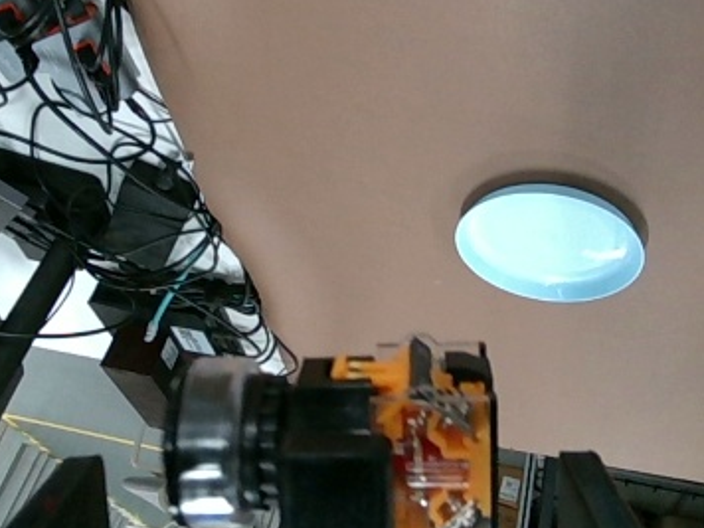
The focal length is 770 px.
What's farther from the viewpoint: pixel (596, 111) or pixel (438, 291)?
Looks like pixel (438, 291).
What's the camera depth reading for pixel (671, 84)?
I'd estimate 562 millimeters.
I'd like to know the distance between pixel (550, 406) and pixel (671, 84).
That's roughly 614 millimeters.
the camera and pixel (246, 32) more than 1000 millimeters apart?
No
